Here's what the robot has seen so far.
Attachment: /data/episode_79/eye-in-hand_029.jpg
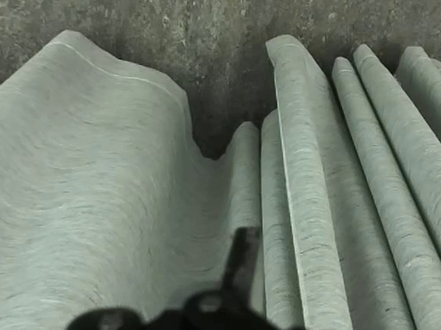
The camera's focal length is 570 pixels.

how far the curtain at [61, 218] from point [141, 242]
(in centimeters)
Roughly 12.5 centimetres.
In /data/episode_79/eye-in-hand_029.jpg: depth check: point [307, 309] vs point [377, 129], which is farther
I'd go with point [377, 129].
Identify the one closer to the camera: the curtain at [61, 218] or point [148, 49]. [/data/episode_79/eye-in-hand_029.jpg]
The curtain at [61, 218] is the nearer one.
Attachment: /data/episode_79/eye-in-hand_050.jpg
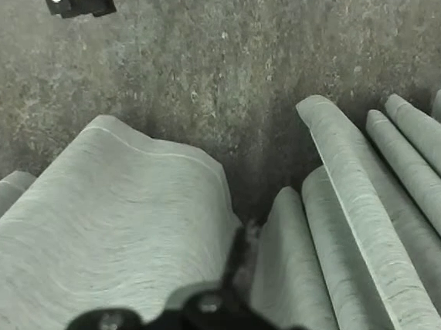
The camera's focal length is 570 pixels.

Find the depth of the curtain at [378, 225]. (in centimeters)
69.9 centimetres, roughly.
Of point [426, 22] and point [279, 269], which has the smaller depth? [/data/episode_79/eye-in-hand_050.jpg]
Point [279, 269] is in front.
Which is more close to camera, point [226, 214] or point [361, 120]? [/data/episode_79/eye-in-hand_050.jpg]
point [226, 214]
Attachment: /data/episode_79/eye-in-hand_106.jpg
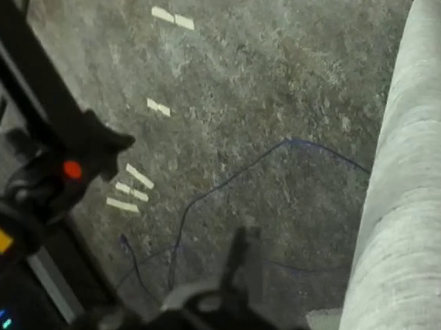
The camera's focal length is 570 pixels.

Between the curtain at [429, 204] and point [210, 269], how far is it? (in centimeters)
The distance is about 164.0 centimetres.
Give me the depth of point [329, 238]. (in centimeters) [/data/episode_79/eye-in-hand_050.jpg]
About 98.5 centimetres.
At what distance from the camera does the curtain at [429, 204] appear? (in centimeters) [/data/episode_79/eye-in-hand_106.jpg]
It's roughly 32.5 centimetres from the lens.
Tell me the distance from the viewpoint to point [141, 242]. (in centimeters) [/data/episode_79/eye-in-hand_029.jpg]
Somewhere near 85.4 centimetres.
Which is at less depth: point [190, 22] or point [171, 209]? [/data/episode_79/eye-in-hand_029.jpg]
Point [171, 209] is in front.
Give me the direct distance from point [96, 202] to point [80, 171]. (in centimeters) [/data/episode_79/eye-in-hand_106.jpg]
Straight line: 172.0 centimetres.
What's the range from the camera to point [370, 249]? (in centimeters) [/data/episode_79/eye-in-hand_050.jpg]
That's 65.8 centimetres.
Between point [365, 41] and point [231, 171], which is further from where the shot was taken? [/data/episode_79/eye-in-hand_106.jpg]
Point [231, 171].
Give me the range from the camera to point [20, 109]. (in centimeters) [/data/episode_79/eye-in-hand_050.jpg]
It's about 150.6 centimetres away.
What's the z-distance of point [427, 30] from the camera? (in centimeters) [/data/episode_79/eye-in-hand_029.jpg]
Point [427, 30] sits about 145.9 centimetres away.
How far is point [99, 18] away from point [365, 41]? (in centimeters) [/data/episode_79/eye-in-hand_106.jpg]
They're about 76.4 centimetres apart.
